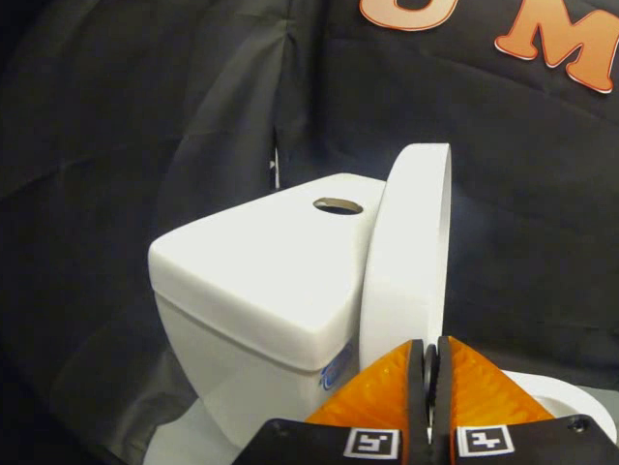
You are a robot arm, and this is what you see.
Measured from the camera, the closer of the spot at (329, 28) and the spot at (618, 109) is the spot at (618, 109).
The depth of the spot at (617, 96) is 0.500 m.
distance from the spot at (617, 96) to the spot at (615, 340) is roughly 1.183 m
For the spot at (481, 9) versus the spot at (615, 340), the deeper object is the spot at (615, 340).
